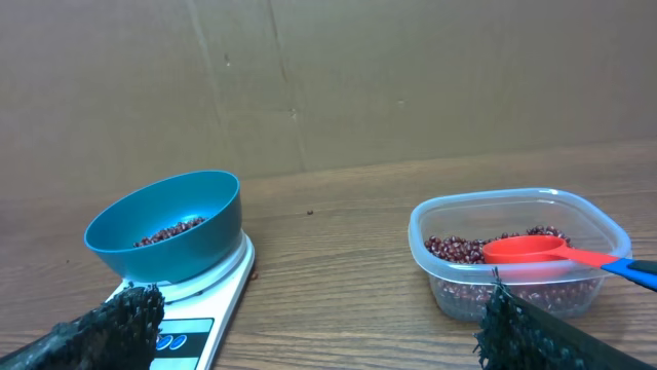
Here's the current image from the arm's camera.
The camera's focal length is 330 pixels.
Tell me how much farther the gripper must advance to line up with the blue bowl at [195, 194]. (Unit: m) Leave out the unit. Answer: 0.329
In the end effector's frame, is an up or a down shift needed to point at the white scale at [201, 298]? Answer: down
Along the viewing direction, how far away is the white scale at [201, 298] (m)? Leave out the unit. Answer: 0.343
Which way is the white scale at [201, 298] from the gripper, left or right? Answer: left
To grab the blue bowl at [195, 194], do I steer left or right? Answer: left
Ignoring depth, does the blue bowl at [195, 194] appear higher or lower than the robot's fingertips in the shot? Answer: higher
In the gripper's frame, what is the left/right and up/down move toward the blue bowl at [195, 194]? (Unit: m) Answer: left: 0.178, down: 0.129
